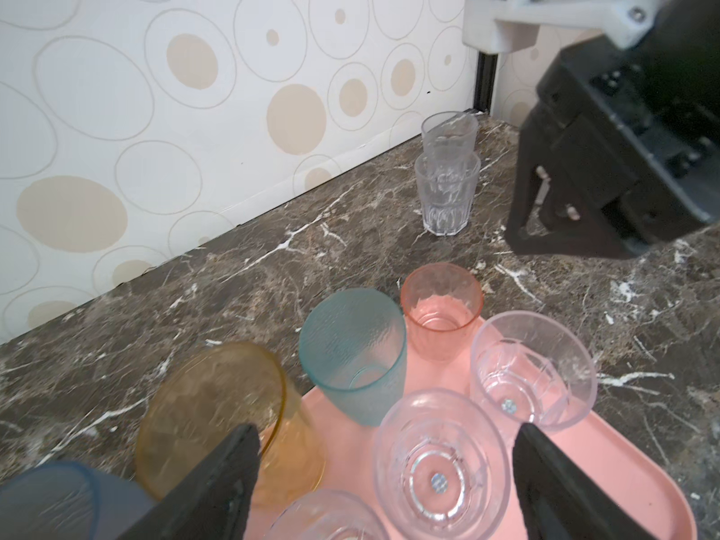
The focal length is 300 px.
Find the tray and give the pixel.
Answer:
(611, 462)

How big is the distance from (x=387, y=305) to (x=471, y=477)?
0.15m

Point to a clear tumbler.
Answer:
(440, 467)

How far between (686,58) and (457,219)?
33.2cm

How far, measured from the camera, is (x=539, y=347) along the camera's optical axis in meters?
0.25

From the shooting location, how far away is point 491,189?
0.48 meters

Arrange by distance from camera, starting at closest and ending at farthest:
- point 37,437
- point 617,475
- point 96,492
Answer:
1. point 96,492
2. point 617,475
3. point 37,437

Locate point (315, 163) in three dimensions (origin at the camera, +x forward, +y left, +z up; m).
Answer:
(0.581, 0.081, 0.188)

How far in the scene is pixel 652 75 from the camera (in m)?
0.09

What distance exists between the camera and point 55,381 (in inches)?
15.59

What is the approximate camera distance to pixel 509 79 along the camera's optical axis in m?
0.62

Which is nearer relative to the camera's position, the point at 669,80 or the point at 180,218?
the point at 669,80

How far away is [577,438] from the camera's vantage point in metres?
0.25

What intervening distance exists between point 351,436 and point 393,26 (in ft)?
1.93

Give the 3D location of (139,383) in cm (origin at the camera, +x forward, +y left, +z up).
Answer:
(37.2, 25.1, -12.2)

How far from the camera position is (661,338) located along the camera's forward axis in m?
0.28

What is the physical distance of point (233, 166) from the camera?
0.51m

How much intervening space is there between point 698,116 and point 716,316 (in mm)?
353

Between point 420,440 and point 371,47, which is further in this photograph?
point 371,47
